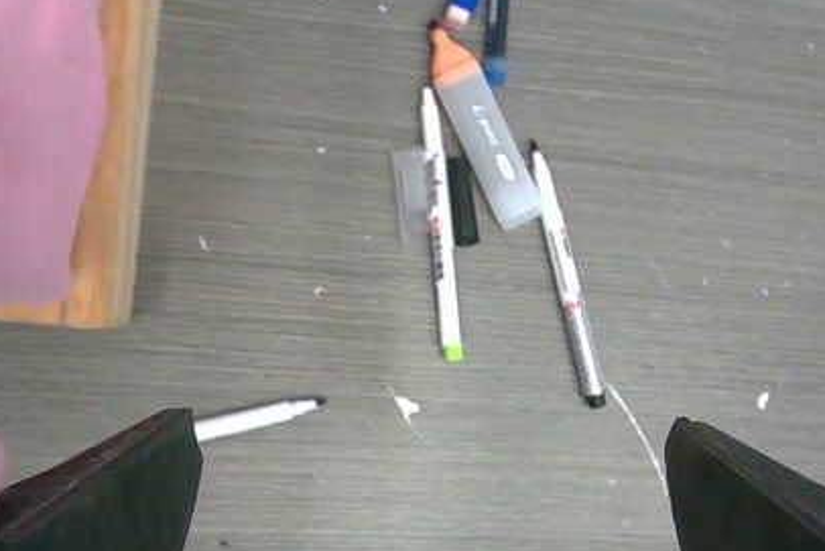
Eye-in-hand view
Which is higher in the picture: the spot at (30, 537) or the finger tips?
the finger tips
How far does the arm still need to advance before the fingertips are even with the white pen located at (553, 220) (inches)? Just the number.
8.2
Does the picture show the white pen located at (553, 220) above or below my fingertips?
above
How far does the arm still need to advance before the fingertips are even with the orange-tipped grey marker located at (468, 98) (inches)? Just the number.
9.4
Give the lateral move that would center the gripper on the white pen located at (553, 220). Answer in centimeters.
right 5.5
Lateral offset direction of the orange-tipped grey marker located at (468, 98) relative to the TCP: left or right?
right
